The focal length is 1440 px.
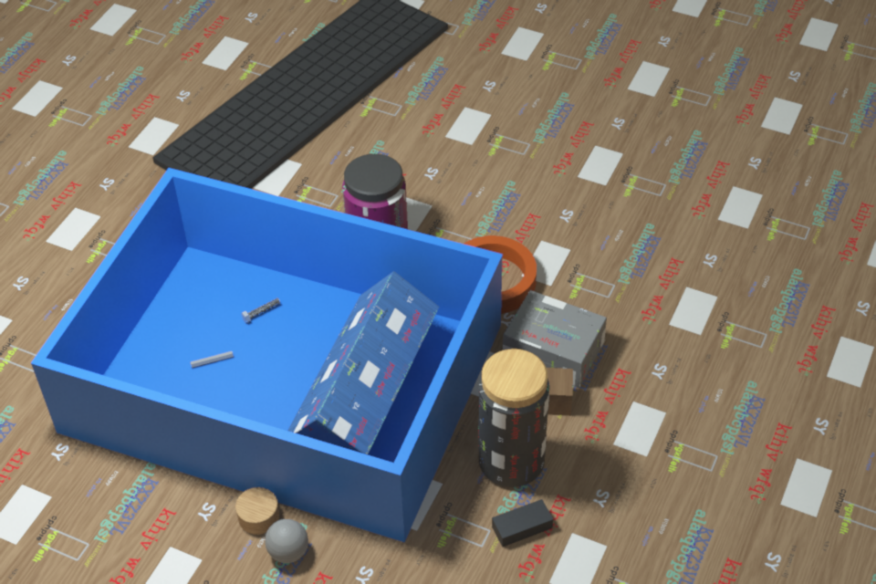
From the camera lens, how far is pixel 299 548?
1.405 m

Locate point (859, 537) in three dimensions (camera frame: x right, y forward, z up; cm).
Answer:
(42.1, 143.7, -24.5)

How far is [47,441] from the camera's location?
1.531m

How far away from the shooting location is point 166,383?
5.169 feet

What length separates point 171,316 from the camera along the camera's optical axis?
1640 mm

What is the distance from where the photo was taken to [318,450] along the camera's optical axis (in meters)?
1.372

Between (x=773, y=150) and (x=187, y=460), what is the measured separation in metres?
0.834

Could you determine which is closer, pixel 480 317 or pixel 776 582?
pixel 776 582

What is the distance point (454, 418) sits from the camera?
4.980ft

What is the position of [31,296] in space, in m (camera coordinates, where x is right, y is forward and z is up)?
(-0.472, 1.667, -0.005)

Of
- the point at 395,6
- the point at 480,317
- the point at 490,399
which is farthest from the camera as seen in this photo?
the point at 395,6

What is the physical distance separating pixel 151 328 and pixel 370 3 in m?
0.616

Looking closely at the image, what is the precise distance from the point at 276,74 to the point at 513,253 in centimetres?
44.4

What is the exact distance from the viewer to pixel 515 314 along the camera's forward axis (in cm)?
163.7

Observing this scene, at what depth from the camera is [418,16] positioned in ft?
6.462

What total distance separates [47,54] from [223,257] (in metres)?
0.473

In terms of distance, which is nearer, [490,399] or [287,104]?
[490,399]

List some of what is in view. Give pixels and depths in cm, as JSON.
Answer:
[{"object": "cube", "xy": [560, 391], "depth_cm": 151.9}, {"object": "bolt", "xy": [259, 310], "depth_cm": 163.2}]
